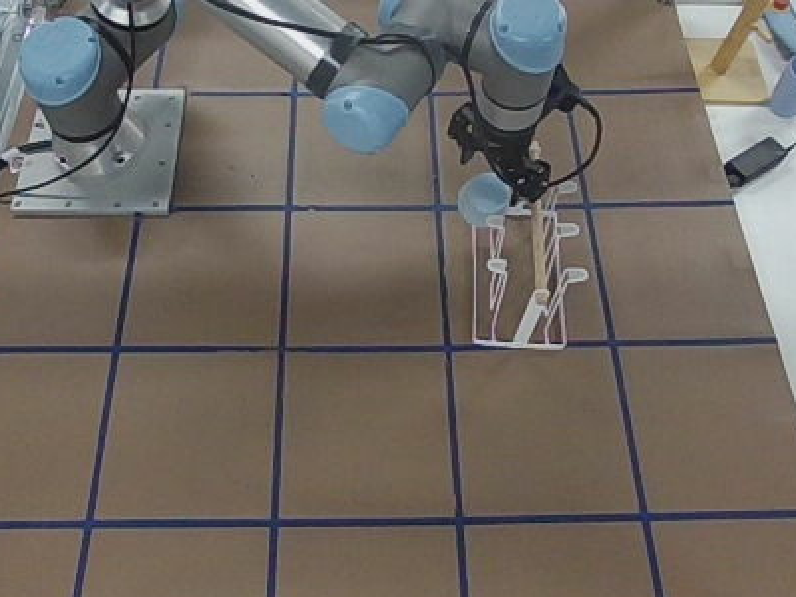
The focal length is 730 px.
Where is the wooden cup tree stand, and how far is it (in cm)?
(741, 70), 140.0 cm
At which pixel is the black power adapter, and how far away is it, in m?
(771, 150), 1.303 m
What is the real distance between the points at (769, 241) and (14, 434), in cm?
120.8
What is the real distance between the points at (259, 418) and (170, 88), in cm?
61.7
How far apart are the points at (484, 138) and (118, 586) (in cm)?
70.8
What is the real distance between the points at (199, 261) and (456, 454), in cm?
47.9
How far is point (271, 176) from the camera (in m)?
1.214
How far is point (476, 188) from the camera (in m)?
1.012
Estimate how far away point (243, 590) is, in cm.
90.7
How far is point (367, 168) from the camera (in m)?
1.221
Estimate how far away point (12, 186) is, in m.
1.196
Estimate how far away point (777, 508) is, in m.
0.949
